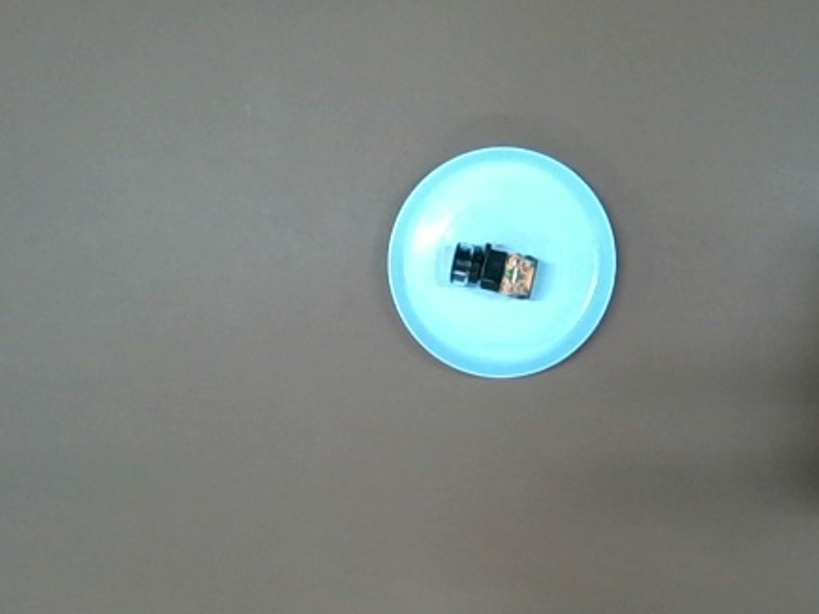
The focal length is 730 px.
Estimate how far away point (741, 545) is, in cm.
63.6
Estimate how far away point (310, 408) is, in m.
0.64
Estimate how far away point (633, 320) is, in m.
0.61
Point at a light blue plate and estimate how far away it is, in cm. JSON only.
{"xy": [515, 199], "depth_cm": 59.5}
